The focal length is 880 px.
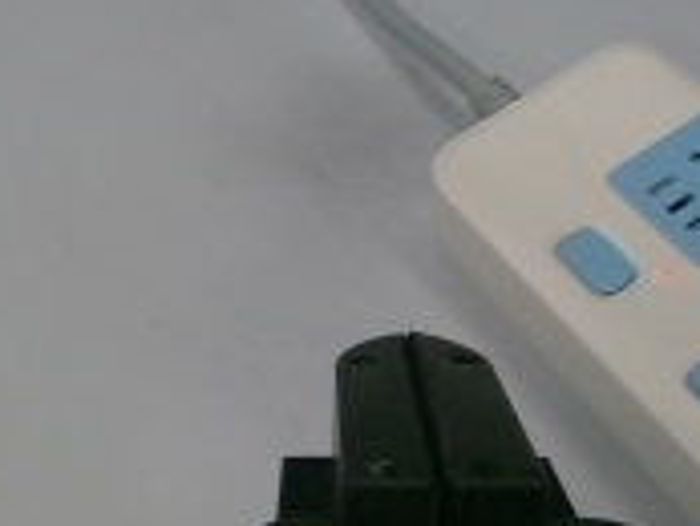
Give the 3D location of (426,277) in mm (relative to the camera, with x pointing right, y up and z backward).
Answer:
(20, -4, -238)

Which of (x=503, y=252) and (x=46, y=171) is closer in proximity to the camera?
(x=503, y=252)

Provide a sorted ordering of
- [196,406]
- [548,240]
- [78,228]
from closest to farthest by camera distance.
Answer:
[548,240] → [196,406] → [78,228]

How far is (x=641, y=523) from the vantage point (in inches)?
7.68

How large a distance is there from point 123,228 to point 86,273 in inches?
0.69

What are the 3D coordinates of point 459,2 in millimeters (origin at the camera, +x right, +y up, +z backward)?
(35, 83, -292)

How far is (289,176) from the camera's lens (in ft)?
0.865

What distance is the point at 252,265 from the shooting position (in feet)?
0.816

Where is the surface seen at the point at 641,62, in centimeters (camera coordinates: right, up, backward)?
(7.3, 5.0, -23.1)

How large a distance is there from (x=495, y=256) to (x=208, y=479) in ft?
0.292

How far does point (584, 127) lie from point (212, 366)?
0.369 feet

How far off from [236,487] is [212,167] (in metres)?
0.103

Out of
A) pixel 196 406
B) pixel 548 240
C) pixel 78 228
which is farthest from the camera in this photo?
pixel 78 228

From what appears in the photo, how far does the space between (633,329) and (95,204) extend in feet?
0.534

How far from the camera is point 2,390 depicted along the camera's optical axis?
238mm

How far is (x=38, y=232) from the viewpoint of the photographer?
26.7cm

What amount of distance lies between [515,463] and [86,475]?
6.65 inches

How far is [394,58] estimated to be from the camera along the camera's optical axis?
0.283 meters

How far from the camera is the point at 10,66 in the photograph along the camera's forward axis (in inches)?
12.14

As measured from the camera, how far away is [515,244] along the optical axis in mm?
206

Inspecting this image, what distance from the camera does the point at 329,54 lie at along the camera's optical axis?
288 millimetres

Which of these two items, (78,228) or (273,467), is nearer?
(273,467)

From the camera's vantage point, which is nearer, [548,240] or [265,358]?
[548,240]
